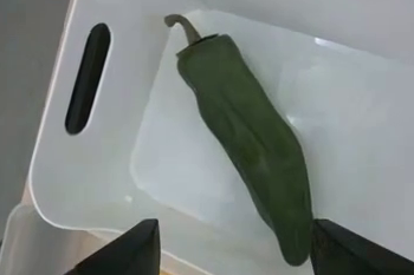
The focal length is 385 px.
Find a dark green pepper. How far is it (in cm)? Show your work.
Position in the image: (250, 151)
Edge pixels: (223, 147), (278, 114)
Apparent size = sqrt((278 - 223)^2 + (147 - 114)^2) = 64 px
True size ≈ 3.3 cm
Depth = focal length * true size / apparent size = 385 * 3.3 / 64 = 19.9 cm
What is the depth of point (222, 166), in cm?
23.3
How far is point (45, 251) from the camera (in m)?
0.257
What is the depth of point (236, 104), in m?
0.193
